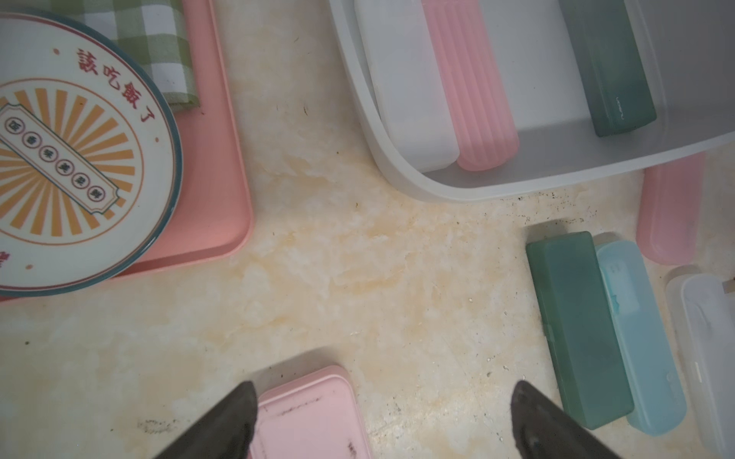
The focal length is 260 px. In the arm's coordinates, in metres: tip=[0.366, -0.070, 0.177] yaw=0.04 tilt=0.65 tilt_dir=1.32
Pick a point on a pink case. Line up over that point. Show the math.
Pink case: at (481, 113)
Spot straight below the gripper: (341, 321)
Gap right in the picture ~ 0.148 m
Gap up in the picture ~ 0.206 m
Picture right, in the arm's axes = (cos(yaw), sin(yaw)) = (cos(0.04), sin(0.04)) = (0.999, 0.040)
Picture up, in the arm's axes = (-sin(yaw), cos(yaw)) = (-0.040, 0.999)
Move = gap right * picture right + gap up * picture up = 0.148 * (0.999, 0.040) + 0.206 * (-0.040, 0.999) = (0.140, 0.212) m
Target = tip + move = (0.366, -0.070) + (0.140, 0.212) = (0.506, 0.142) m
Length of the move = sqrt(0.140**2 + 0.212**2) = 0.254 m
Lined up before moving (within 0.02 m)? 0.254 >= 0.02, so no
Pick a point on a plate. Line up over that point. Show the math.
Plate: at (90, 144)
Spot straight below the gripper: (341, 321)
Gap right in the picture ~ -0.211 m
Gap up in the picture ~ 0.145 m
Picture right, in the arm's axes = (cos(yaw), sin(yaw)) = (cos(0.04), sin(0.04)) = (0.999, 0.040)
Picture up, in the arm's axes = (-sin(yaw), cos(yaw)) = (-0.040, 0.999)
Move = gap right * picture right + gap up * picture up = -0.211 * (0.999, 0.040) + 0.145 * (-0.040, 0.999) = (-0.217, 0.136) m
Target = tip + move = (0.366, -0.070) + (-0.217, 0.136) = (0.149, 0.066) m
Length of the move = sqrt((-0.217)**2 + 0.136**2) = 0.256 m
Lined up before moving (within 0.02 m)? 0.256 >= 0.02, so no
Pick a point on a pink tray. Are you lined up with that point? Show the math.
Pink tray: at (208, 230)
Spot straight below the gripper: (341, 321)
Gap right in the picture ~ -0.125 m
Gap up in the picture ~ 0.081 m
Picture right, in the arm's axes = (cos(yaw), sin(yaw)) = (cos(0.04), sin(0.04)) = (0.999, 0.040)
Picture up, in the arm's axes = (-sin(yaw), cos(yaw)) = (-0.040, 0.999)
Move = gap right * picture right + gap up * picture up = -0.125 * (0.999, 0.040) + 0.081 * (-0.040, 0.999) = (-0.128, 0.076) m
Target = tip + move = (0.366, -0.070) + (-0.128, 0.076) = (0.238, 0.006) m
Length of the move = sqrt((-0.128)**2 + 0.076**2) = 0.149 m
Lined up (within 0.02 m)? 0.149 >= 0.02, so no
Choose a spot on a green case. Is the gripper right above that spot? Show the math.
Green case: at (562, 259)
Spot straight below the gripper: (341, 321)
Gap right in the picture ~ 0.242 m
Gap up in the picture ~ 0.058 m
Picture right, in the arm's axes = (cos(yaw), sin(yaw)) = (cos(0.04), sin(0.04)) = (0.999, 0.040)
Picture up, in the arm's axes = (-sin(yaw), cos(yaw)) = (-0.040, 0.999)
Move = gap right * picture right + gap up * picture up = 0.242 * (0.999, 0.040) + 0.058 * (-0.040, 0.999) = (0.239, 0.068) m
Target = tip + move = (0.366, -0.070) + (0.239, 0.068) = (0.605, -0.002) m
Length of the move = sqrt(0.239**2 + 0.068**2) = 0.248 m
Lined up (within 0.02 m)? 0.248 >= 0.02, so no
